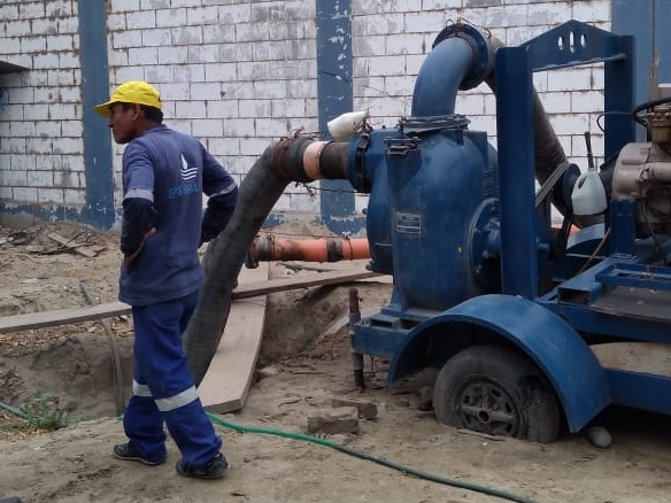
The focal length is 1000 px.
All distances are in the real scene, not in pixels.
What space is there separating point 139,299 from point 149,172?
538 millimetres

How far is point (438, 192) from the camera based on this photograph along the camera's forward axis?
5.07m

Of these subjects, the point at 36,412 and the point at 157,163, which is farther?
the point at 36,412

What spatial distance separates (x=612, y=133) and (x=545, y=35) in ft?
4.10

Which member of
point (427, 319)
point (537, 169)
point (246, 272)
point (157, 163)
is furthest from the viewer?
point (246, 272)

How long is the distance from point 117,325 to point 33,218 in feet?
15.5

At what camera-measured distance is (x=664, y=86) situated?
4888 mm

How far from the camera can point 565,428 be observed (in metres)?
4.79

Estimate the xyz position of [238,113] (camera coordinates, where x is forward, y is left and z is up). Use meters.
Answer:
(10.58, 1.02, 1.46)

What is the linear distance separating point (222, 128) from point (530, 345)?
6.83m

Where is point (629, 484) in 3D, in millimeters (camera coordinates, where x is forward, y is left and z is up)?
(4201, -1229, -973)

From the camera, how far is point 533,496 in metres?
4.01

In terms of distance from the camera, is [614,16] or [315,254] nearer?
[315,254]

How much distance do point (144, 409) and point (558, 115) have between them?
5738 millimetres

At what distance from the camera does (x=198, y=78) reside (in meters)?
10.8

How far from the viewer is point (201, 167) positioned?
454 centimetres

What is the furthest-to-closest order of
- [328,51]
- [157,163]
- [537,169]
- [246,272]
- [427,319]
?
1. [328,51]
2. [246,272]
3. [537,169]
4. [427,319]
5. [157,163]

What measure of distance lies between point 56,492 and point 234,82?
6.89 m

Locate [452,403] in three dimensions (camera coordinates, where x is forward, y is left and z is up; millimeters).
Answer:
(4910, -570, -742)

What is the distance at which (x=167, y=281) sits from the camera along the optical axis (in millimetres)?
4258

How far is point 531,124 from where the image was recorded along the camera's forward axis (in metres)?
4.79

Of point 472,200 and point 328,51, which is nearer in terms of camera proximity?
point 472,200

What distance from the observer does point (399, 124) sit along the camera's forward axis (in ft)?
16.8
